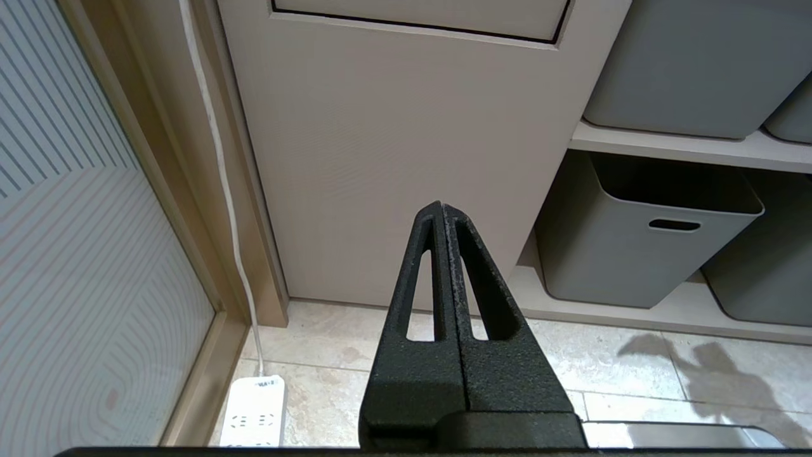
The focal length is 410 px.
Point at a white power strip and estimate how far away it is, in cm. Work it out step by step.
Position in the image: (255, 407)
Opposite edges: (226, 410), (283, 411)
Apparent span = sqrt((283 - 226)^2 + (411 - 410)^2) = 57 px
Real span: about 9.6 cm
Depth = focal length * real span / apparent span = 410 * 9.6 / 57 = 69.1 cm
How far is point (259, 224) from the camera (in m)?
0.645
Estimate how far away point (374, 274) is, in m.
0.793
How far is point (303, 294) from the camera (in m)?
0.875
